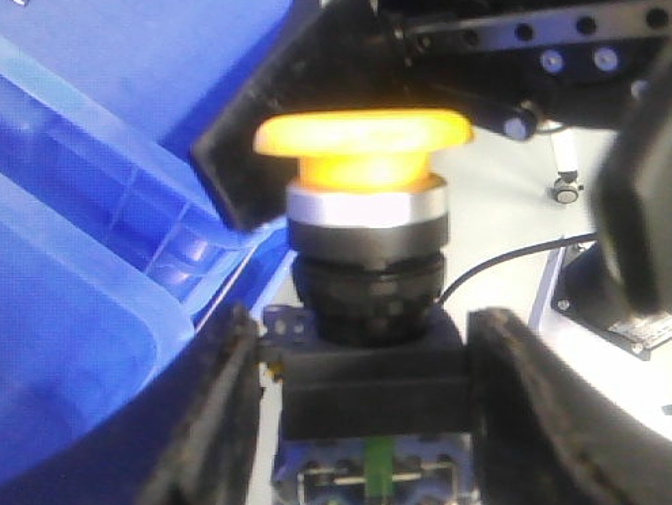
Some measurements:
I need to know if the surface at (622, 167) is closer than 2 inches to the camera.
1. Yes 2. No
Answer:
2
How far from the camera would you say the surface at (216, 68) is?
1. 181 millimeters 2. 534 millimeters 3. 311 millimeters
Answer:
2
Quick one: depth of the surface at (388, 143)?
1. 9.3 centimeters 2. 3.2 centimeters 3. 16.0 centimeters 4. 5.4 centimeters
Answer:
1
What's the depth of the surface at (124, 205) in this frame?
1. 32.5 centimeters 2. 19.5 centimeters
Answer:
1
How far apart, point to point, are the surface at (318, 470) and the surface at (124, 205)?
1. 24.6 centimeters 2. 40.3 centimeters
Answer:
1
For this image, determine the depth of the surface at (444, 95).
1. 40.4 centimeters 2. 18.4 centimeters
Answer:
2
